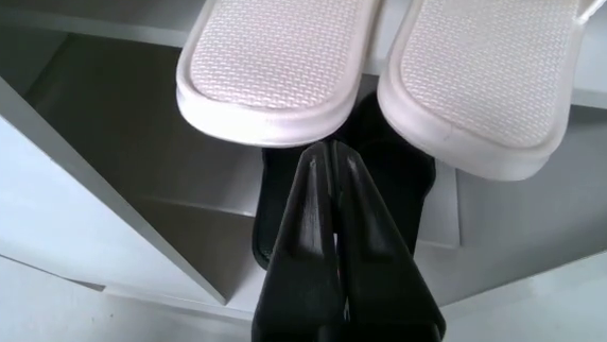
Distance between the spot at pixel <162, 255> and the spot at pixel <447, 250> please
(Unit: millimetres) 301 mm
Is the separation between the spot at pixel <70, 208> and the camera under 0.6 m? Yes
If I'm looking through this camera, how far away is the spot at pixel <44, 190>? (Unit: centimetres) 21.7 cm
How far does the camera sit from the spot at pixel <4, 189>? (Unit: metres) 0.227 m
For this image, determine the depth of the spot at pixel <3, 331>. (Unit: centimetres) 72.8 cm
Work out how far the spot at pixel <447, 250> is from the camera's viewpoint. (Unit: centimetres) 38.7 cm
